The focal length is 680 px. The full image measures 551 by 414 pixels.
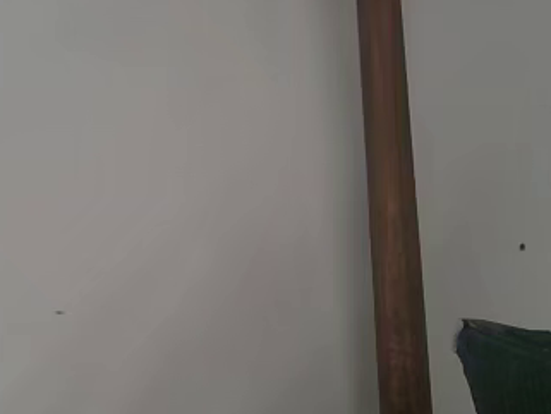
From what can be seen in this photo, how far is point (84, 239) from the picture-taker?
0.210 metres

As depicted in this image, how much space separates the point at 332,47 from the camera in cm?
23.4

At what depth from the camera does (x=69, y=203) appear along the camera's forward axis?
0.217 metres

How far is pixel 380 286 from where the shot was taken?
0.556 ft

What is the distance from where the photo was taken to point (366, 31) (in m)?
0.215

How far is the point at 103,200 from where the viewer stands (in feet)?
0.709

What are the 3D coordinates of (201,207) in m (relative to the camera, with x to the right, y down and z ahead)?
(-0.023, 0.000, 0.211)

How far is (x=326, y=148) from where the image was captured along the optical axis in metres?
0.216

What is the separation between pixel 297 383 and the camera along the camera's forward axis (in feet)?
0.595

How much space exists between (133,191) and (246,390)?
7.5 cm

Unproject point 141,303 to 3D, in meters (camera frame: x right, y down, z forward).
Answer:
(-0.040, 0.028, 0.197)

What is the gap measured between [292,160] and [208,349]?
65 mm

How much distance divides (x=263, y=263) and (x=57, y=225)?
6.9 centimetres

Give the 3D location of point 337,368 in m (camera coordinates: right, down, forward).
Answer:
(0.016, 0.043, 0.183)

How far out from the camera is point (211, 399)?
0.180m

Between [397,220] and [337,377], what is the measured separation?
44 millimetres

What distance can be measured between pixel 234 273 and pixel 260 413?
0.042m
